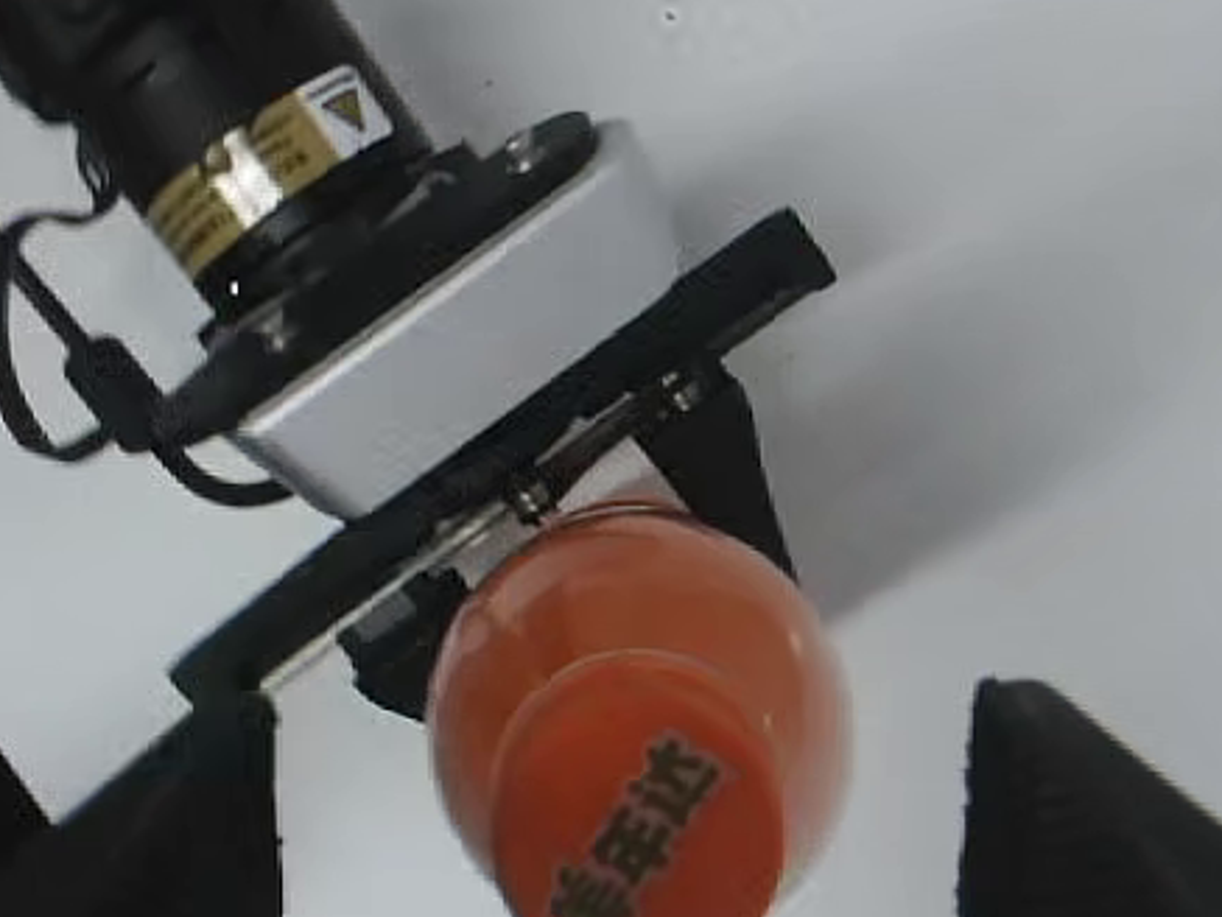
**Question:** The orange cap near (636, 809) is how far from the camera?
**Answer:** I'd say 5.4 inches.

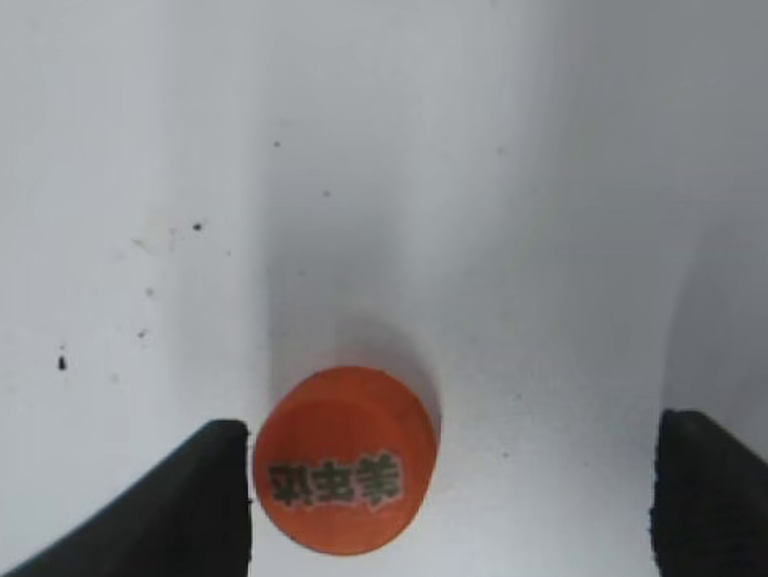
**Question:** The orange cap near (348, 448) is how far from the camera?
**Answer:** I'd say 4.8 inches.

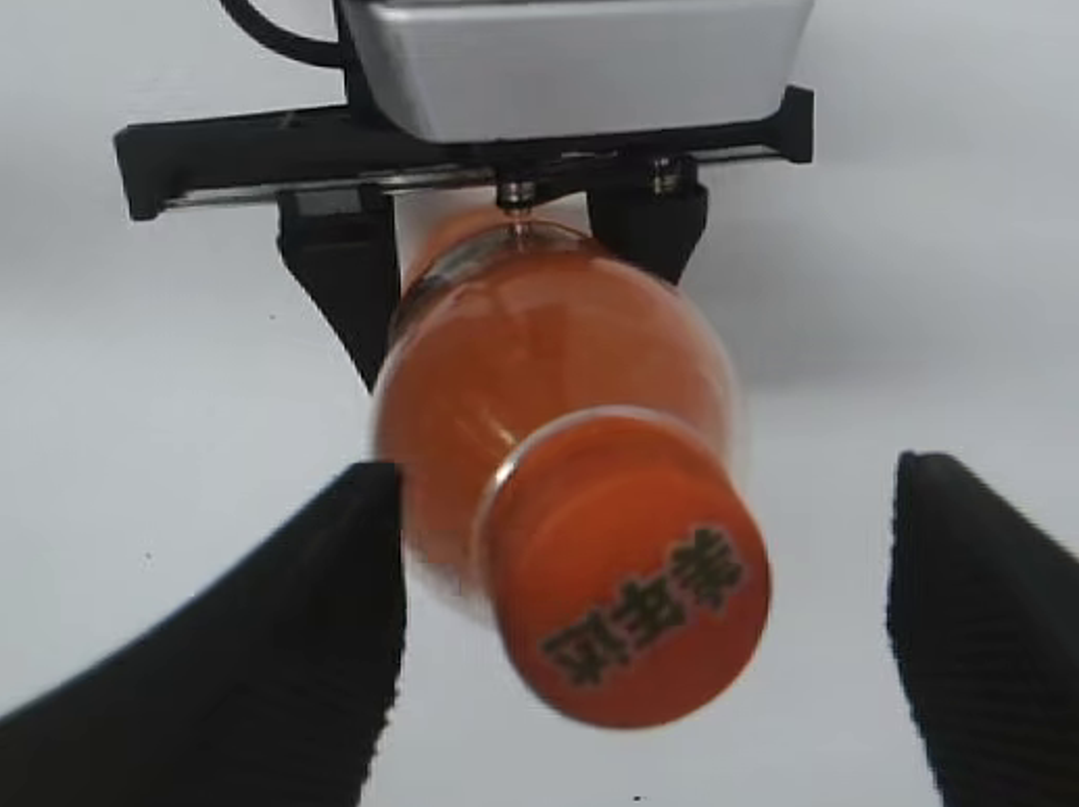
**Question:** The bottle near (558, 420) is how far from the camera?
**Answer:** I'd say 4.8 inches.

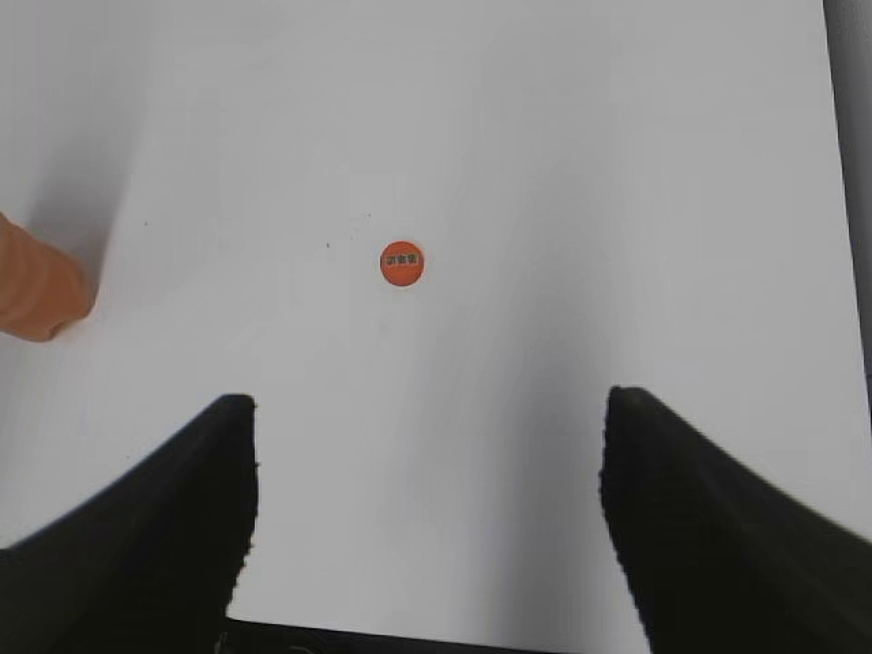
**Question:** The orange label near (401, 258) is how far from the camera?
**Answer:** I'd say 18.1 inches.

